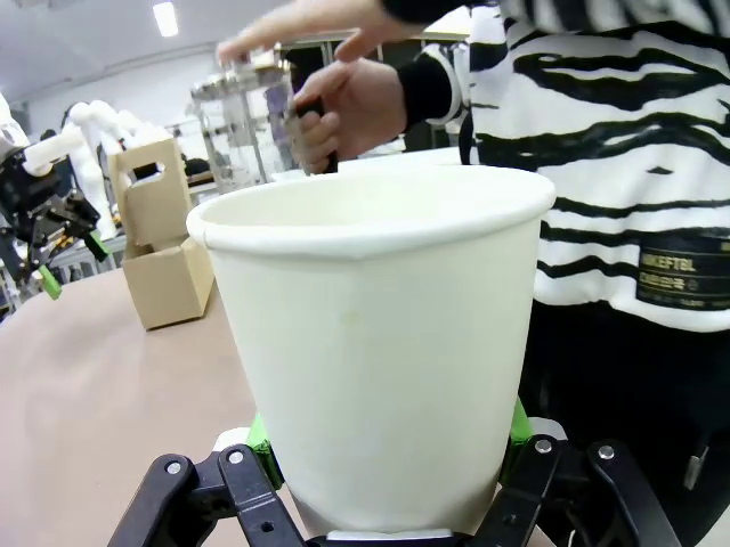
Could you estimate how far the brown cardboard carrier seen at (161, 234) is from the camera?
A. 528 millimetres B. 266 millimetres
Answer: A
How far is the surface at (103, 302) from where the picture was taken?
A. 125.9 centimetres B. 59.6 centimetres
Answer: B
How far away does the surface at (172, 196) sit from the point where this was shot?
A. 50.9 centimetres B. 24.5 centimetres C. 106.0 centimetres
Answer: A
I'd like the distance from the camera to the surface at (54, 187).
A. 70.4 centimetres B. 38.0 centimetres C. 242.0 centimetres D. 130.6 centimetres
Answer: B
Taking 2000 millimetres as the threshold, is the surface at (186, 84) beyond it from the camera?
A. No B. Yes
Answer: B
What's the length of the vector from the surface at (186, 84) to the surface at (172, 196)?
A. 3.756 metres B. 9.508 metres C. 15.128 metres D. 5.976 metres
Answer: D
